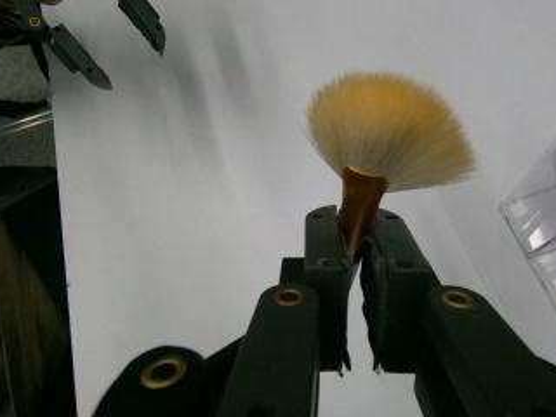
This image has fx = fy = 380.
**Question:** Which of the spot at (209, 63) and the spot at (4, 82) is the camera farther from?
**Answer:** The spot at (4, 82).

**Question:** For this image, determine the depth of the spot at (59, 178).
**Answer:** 0.348 m.

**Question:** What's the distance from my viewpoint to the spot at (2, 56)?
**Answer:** 1.446 m.

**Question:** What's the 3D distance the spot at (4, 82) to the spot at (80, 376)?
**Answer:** 1.485 m.

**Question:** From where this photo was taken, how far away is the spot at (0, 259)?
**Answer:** 0.418 m.

